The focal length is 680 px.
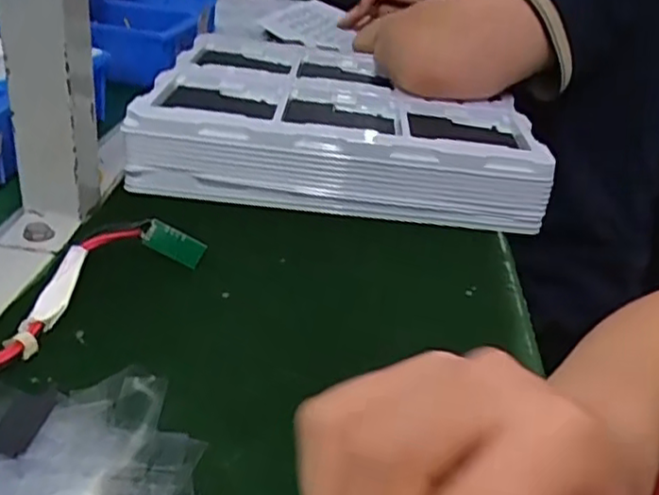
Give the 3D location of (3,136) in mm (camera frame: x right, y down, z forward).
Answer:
(-222, -75, 459)

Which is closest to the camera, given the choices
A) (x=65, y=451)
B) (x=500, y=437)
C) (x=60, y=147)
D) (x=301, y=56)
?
(x=500, y=437)

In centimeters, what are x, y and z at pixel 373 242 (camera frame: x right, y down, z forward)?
(3.1, -0.4, 47.6)

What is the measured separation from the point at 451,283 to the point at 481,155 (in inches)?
3.95

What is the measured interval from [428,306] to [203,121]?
200mm

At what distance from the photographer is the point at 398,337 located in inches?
16.09

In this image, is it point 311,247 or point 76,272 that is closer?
point 76,272

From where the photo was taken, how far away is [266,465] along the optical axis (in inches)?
11.32

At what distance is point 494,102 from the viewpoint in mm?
554

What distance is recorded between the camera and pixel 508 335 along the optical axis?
1.319 feet

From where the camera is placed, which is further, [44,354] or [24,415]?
[44,354]

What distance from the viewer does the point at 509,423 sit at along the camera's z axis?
0.154 m

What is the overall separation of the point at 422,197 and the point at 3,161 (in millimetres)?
294

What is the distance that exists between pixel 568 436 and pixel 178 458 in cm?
18.8

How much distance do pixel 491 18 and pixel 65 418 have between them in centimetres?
37.1

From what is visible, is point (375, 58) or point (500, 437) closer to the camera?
point (500, 437)

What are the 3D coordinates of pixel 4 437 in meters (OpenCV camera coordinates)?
(-0.139, 0.081, 0.289)

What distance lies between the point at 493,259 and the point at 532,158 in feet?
0.264

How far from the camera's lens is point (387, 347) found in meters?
0.406

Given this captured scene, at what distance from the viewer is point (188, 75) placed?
0.570m

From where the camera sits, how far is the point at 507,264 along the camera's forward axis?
45.2cm

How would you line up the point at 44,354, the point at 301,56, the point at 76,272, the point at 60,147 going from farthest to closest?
the point at 301,56 > the point at 60,147 > the point at 76,272 > the point at 44,354

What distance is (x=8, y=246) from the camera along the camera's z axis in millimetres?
415
